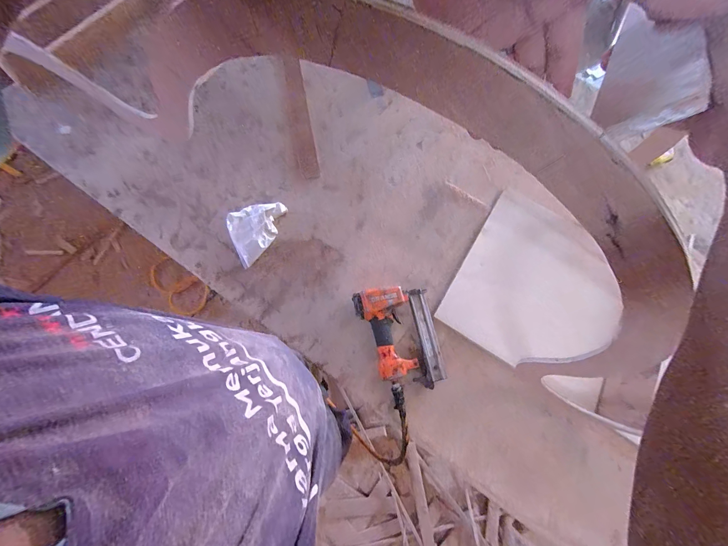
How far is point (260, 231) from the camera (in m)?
0.707
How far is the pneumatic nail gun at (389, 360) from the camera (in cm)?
67.2
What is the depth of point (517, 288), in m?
0.713
